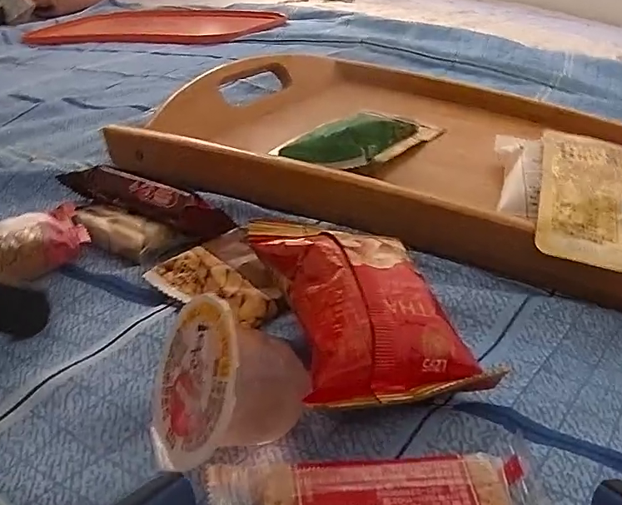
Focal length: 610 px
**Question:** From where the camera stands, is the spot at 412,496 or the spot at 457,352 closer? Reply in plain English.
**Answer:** From the camera's viewpoint, the closer of the spot at 412,496 and the spot at 457,352 is the spot at 412,496.

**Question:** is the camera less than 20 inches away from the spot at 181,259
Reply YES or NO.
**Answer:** YES

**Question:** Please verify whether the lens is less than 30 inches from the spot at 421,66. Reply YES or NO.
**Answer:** YES

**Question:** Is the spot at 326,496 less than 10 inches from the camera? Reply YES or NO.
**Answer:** YES

